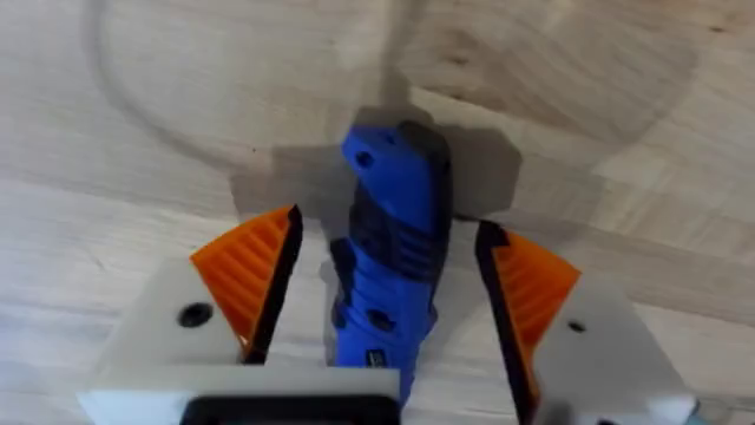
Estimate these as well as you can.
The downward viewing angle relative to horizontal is 53 degrees.
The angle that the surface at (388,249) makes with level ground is 19 degrees.
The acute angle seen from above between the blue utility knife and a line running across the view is 87 degrees.
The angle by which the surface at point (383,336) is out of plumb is 63 degrees.
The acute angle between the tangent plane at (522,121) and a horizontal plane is 0 degrees.
